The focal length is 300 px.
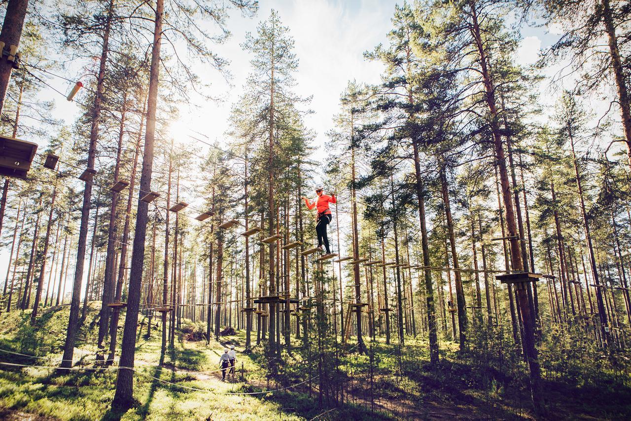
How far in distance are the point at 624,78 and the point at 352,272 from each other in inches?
1101

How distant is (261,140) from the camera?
18.0m

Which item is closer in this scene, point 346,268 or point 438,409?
point 438,409

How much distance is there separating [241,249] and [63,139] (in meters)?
15.8

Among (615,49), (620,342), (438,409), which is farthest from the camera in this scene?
(620,342)

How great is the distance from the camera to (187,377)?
49.3 ft

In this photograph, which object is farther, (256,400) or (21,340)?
(21,340)

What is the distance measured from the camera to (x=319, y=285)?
37.5ft

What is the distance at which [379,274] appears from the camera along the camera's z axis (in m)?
35.9

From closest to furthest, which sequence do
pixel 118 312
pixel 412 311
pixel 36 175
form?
pixel 118 312 → pixel 36 175 → pixel 412 311

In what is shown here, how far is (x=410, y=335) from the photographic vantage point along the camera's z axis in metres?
37.3

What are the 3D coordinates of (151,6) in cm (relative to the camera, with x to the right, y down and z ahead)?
(-571, -710, 1059)

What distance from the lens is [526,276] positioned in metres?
9.86

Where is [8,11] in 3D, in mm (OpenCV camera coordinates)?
(-5787, -3746, 5738)

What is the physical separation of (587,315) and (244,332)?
2977 cm

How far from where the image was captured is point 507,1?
36.5ft

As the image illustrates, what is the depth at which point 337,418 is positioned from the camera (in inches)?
380

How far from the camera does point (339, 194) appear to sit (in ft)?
74.2

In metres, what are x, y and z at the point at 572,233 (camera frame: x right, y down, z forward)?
(22.65, 2.00, 26.81)

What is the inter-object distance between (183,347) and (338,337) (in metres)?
14.6

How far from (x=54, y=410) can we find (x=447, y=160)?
49.0 ft

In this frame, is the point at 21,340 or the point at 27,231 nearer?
the point at 21,340

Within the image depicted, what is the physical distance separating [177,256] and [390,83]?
2521 centimetres
